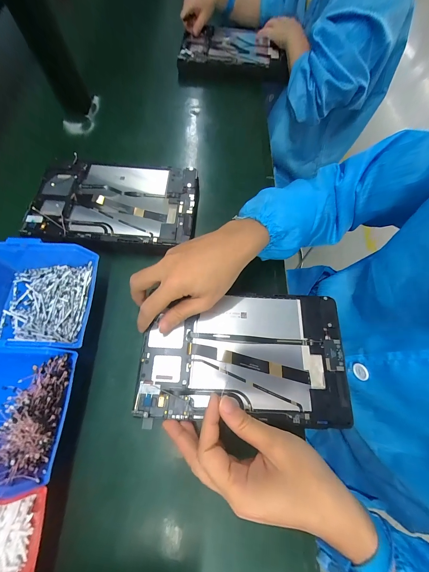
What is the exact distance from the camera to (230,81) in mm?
512

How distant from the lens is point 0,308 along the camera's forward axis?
0.311 metres

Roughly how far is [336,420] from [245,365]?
0.366ft

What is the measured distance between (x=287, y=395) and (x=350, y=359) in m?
0.096

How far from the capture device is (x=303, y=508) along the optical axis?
17.7 cm

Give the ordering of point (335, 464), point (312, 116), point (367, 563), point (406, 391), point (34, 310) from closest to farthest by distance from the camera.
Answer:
point (367, 563)
point (406, 391)
point (34, 310)
point (335, 464)
point (312, 116)

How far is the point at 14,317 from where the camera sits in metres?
0.309

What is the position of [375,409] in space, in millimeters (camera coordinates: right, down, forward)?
(190, 145, 279)

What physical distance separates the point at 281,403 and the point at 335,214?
0.266 m

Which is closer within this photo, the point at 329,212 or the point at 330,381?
the point at 330,381

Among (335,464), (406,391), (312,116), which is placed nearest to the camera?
(406,391)

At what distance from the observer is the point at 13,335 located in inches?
11.72

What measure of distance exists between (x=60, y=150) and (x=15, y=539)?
0.579m

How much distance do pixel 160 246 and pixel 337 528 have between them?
33.2 cm

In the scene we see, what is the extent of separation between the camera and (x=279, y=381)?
27.7 centimetres

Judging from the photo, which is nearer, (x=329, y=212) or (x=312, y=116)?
(x=329, y=212)

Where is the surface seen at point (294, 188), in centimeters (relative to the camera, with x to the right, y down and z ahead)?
(10.6, -12.8, 31.2)

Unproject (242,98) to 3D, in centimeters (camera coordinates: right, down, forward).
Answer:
(6.7, -45.8, 57.9)

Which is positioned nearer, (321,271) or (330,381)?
(330,381)

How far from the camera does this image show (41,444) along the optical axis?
8.89 inches

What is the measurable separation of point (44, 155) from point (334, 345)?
0.628 metres

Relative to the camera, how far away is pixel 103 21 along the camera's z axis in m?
0.459

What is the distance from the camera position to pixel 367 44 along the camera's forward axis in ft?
1.280
